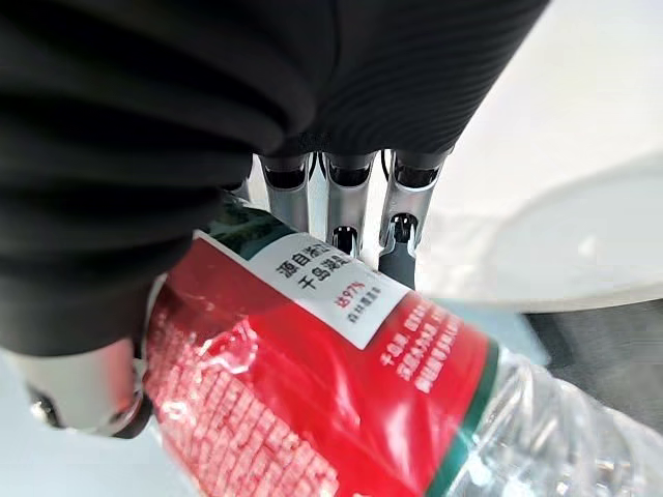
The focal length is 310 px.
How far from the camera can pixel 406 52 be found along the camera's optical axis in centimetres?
5.1

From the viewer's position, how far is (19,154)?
38mm

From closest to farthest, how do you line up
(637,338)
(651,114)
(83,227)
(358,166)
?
(83,227) → (358,166) → (651,114) → (637,338)

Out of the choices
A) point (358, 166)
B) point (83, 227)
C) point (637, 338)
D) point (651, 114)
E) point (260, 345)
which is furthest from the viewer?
point (637, 338)

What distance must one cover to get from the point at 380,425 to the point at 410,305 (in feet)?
0.10

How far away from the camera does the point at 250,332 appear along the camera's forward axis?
6.9 centimetres

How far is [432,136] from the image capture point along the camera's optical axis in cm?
7.6

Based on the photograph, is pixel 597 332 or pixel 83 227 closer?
pixel 83 227

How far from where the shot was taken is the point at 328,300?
7.7cm

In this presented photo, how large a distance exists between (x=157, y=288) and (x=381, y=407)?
5.8 centimetres

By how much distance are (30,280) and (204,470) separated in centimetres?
5.3

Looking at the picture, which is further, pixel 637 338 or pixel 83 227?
pixel 637 338

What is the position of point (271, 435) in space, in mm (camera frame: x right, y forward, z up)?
(-10, 64, -36)

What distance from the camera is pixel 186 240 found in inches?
2.61

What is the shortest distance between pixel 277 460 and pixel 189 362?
28 mm

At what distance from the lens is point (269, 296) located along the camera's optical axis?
76 mm

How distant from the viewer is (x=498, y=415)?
62mm

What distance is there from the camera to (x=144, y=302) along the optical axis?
0.216ft

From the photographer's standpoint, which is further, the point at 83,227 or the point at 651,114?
the point at 651,114

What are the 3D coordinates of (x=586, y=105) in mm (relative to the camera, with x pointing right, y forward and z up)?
(137, 159, 81)

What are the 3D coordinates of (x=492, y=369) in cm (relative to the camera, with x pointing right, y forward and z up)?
(3.7, 6.7, -2.3)

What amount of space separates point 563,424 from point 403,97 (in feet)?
0.25

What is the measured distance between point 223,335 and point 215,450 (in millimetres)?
25
